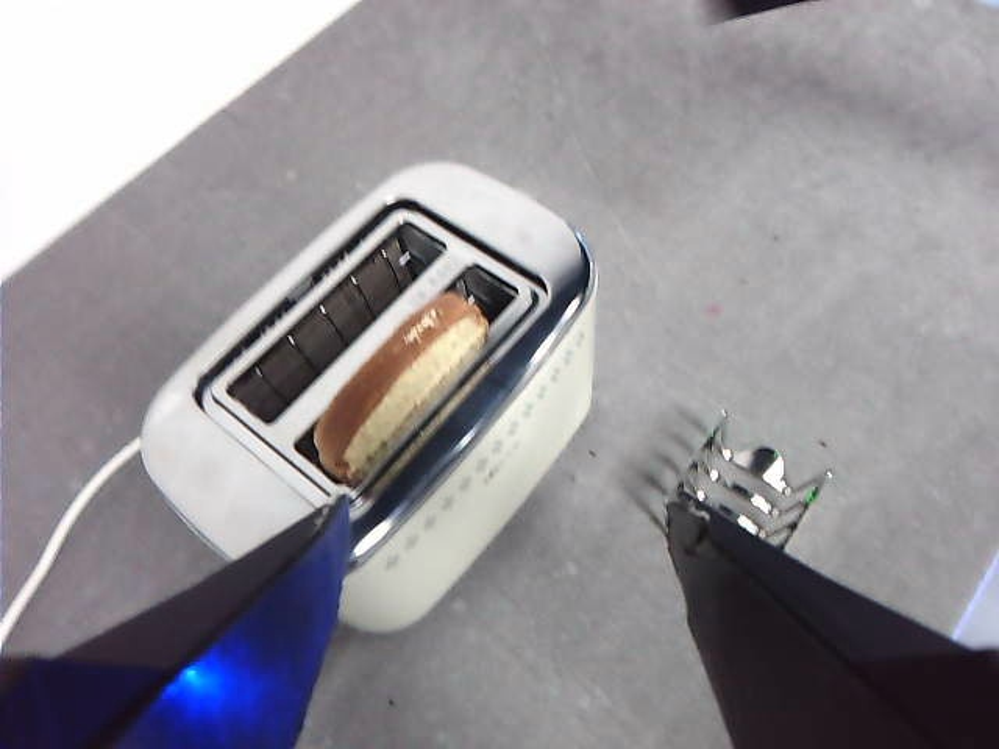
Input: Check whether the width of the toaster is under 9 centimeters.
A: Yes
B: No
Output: B
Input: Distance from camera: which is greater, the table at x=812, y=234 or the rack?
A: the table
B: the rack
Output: A
